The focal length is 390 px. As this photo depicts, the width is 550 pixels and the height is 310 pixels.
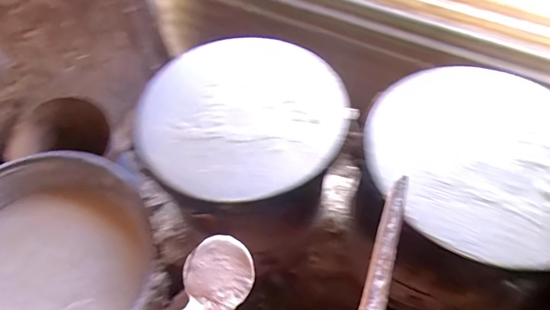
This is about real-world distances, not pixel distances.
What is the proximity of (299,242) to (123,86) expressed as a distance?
3.742ft

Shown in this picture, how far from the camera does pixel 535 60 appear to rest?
55.41 inches

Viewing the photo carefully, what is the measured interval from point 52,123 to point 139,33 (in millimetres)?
535

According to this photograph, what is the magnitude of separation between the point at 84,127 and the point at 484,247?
1.330 m

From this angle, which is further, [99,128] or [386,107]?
[99,128]

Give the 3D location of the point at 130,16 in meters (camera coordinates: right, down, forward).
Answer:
(-0.568, -0.543, 1.514)

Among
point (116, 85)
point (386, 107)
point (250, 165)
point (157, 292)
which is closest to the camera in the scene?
point (250, 165)

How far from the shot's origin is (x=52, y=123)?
1307mm

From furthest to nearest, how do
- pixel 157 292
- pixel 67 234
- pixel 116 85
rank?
pixel 116 85, pixel 157 292, pixel 67 234

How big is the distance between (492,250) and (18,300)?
866 millimetres

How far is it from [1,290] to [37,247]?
102mm

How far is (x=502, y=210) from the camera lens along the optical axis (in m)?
0.593

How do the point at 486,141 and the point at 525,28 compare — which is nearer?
the point at 486,141

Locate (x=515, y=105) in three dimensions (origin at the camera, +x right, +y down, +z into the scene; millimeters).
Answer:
(418, -87, 697)

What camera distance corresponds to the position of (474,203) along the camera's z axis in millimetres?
601

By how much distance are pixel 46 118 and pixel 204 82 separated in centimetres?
81.0

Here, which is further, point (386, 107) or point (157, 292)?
point (157, 292)

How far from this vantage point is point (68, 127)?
1.362 m

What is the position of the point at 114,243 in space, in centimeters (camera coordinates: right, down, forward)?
(-34.0, 18.7, 81.1)

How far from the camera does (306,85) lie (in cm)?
74.9

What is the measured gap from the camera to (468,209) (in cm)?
59.8

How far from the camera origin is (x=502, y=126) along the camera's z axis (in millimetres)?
676

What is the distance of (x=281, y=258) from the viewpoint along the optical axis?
911 mm
